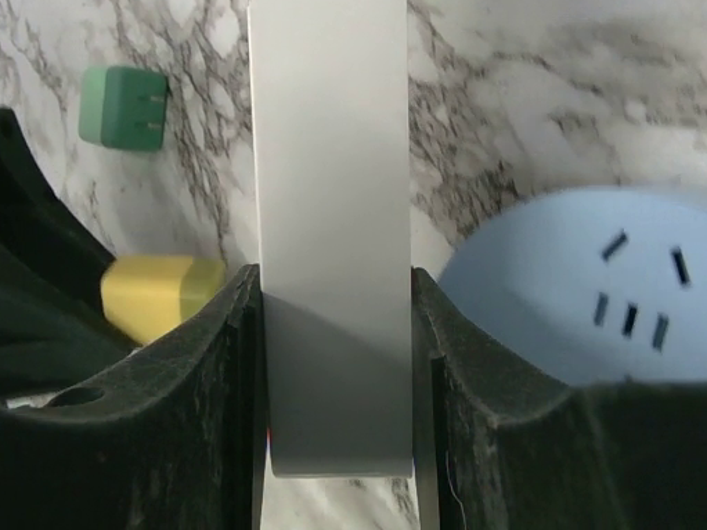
[INFO] the teal plug at <123, 90> left-right offset from the jaws (metres): left: 0.11
[INFO] the yellow plug at <157, 287> left-right offset from the jaws (metres): left: 0.07
[INFO] the yellow plug at <157, 287> approach depth from the jaw tips (metres): 0.04
[INFO] the teal plug at <123, 90> camera distance (metres): 0.29
